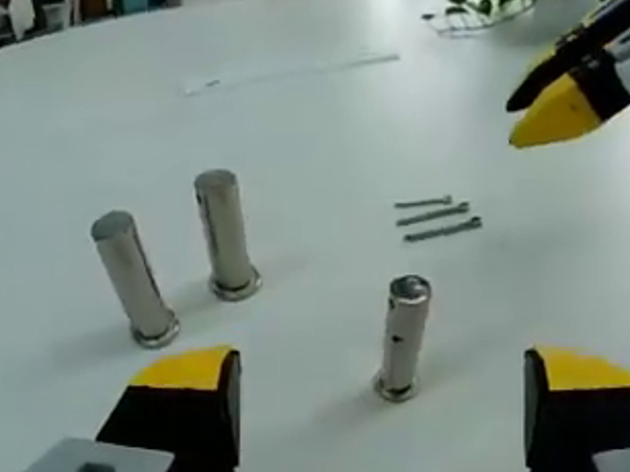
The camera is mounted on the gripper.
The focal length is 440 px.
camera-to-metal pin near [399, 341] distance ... 15cm.
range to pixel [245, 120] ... 38cm.
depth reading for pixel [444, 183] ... 30cm.
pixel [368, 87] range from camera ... 45cm.
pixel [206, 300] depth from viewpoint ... 22cm.
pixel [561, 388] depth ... 8cm.
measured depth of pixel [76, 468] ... 6cm.
